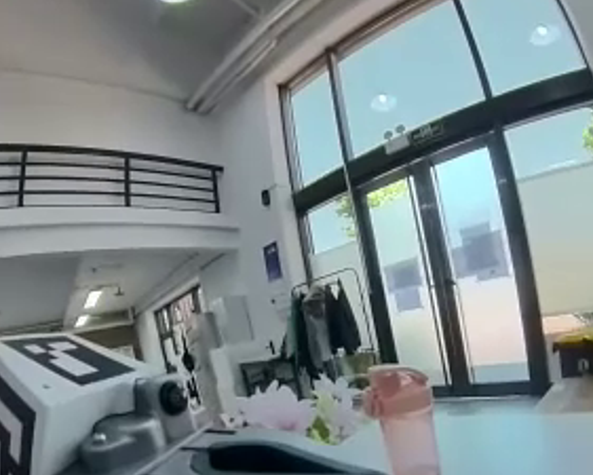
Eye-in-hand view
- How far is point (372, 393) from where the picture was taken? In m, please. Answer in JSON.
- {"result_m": 0.361}
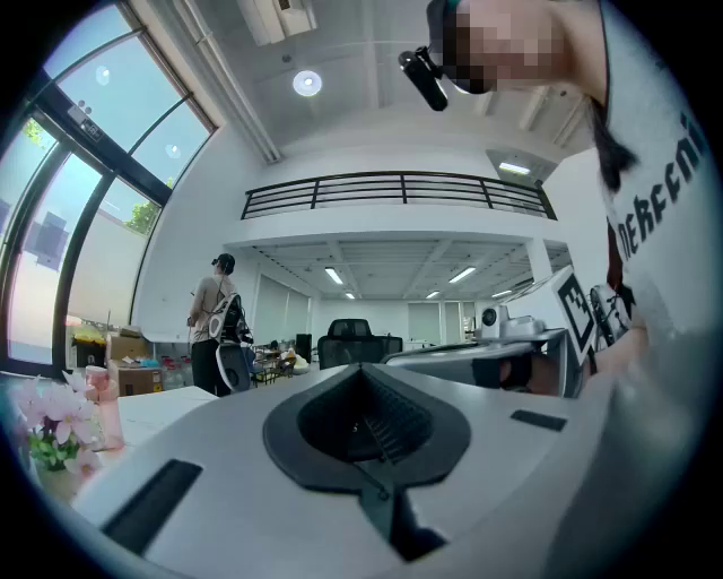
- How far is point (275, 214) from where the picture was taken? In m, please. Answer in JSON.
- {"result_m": 2.420}
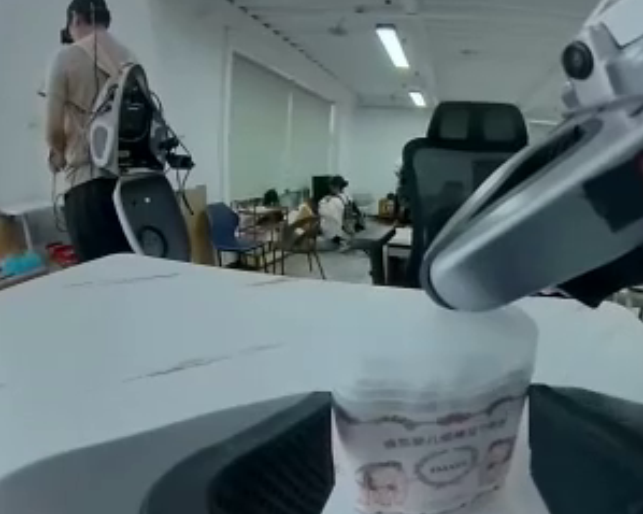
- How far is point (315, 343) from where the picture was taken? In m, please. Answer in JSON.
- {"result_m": 0.270}
